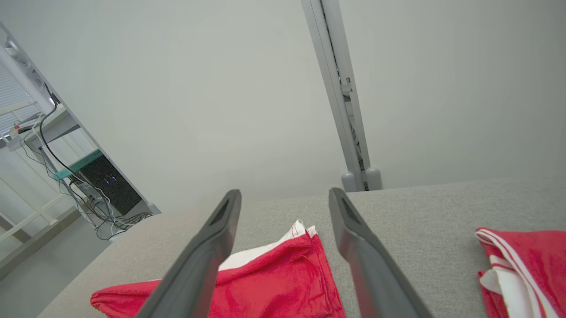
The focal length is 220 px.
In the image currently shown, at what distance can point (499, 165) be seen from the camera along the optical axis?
514mm

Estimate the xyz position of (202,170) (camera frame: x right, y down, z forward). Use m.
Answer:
(-0.308, -0.026, 0.838)

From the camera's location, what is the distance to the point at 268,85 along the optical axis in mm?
587

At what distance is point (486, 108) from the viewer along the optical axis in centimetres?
46.4

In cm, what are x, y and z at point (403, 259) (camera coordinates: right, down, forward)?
(13.6, 9.2, 24.3)

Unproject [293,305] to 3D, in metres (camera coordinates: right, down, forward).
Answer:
(0.012, 0.137, 0.232)

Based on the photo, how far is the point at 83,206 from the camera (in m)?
1.425

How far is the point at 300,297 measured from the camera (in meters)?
0.236

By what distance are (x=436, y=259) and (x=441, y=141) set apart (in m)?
0.422

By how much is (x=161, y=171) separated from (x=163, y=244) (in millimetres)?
531

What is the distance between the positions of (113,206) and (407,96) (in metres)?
1.708

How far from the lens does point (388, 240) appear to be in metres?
0.272

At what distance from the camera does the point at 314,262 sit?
269 mm

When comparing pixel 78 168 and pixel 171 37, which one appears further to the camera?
pixel 78 168

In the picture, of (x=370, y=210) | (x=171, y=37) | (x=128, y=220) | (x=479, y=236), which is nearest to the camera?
(x=479, y=236)

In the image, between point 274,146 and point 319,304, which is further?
point 274,146

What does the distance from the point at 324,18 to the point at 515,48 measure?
38.1 cm

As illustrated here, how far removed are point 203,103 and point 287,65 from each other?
29.4 centimetres

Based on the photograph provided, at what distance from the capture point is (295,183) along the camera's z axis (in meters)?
0.740

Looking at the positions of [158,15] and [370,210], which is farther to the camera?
[158,15]

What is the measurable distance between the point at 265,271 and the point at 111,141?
97.5 cm

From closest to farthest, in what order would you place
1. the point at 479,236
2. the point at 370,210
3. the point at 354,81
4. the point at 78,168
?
1. the point at 479,236
2. the point at 370,210
3. the point at 354,81
4. the point at 78,168

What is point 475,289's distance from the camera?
192mm
